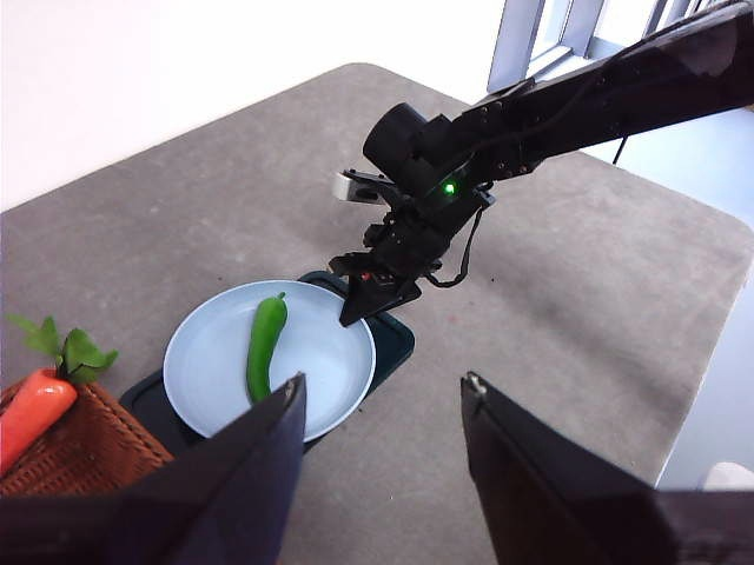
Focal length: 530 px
Question: How far the fingers are from the dark green pepper (centimetres)? Round it. Digits only.
Answer: 44

Question: How much approach distance remains between the fingertips and the carrot @ [43, 399] (centimetres)? Round it. Digits only.
Answer: 24

Question: How far forward of the tool tip is the wicker basket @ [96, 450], along the tool axis (centimetres)? Round it. Digits only.
Answer: 25

Question: In the tool frame, what's the up-or-down component of the offset to the wicker basket from the tool axis (centimetres)? Round it.
Answer: 21 down

Question: Tell me the horizontal and vertical moves to align the end effector with the carrot @ [43, 399]. Measure in centimetres. Round it.
Answer: 26 left, 15 down

Question: Sideways adjustment for the wicker basket (centimetres)? Round it.
Answer: 24 left

